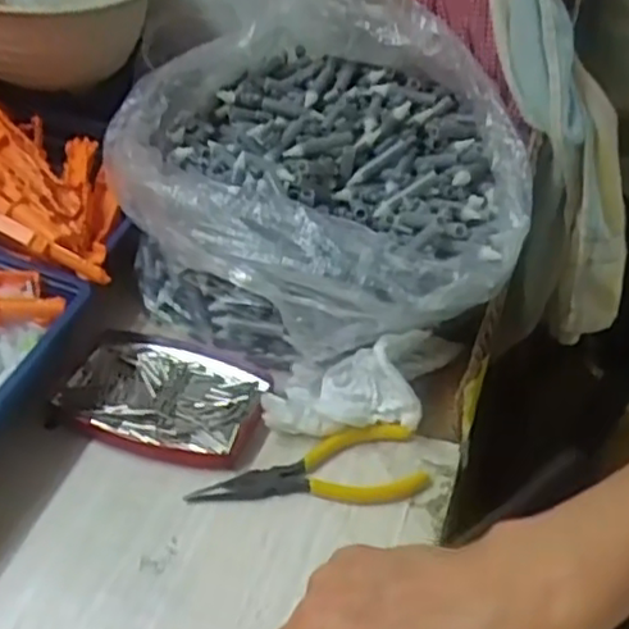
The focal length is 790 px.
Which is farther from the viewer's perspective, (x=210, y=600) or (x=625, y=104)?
(x=625, y=104)

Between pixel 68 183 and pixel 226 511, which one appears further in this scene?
pixel 68 183

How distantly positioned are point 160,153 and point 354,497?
0.878ft

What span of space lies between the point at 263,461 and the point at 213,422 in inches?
1.71

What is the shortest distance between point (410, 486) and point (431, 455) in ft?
0.092

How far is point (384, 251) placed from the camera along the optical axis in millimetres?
461

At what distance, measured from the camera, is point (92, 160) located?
1.835ft

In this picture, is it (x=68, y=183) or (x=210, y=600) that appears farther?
(x=68, y=183)

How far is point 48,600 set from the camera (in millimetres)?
385

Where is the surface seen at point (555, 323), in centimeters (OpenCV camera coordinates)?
(17.3, 0.6, 56.6)

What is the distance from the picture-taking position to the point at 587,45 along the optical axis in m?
0.528

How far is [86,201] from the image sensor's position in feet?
1.779

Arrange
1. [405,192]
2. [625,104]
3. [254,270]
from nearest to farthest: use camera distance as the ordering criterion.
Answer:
1. [254,270]
2. [405,192]
3. [625,104]

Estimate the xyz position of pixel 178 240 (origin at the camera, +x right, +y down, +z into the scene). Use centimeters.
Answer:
(-8.4, -4.6, 48.6)

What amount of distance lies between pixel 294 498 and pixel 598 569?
190mm

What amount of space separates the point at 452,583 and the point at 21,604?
22.7 cm

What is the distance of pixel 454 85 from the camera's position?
1.765ft

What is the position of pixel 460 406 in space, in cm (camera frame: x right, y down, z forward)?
(8.6, 5.4, 46.4)

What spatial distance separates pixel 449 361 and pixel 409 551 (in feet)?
0.725

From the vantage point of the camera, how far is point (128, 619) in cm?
37.7

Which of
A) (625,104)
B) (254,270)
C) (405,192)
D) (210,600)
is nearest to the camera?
(210,600)

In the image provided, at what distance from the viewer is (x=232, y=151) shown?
0.556m

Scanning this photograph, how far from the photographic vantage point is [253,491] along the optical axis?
428 mm
